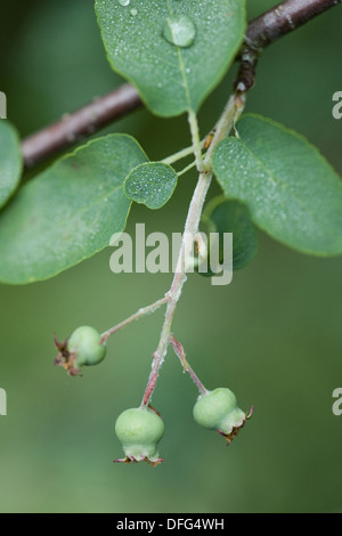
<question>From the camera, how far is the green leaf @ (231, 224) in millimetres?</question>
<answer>124 mm</answer>
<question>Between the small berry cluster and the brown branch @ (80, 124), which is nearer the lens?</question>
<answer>the small berry cluster</answer>
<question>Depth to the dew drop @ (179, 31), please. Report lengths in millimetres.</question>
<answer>132 mm</answer>
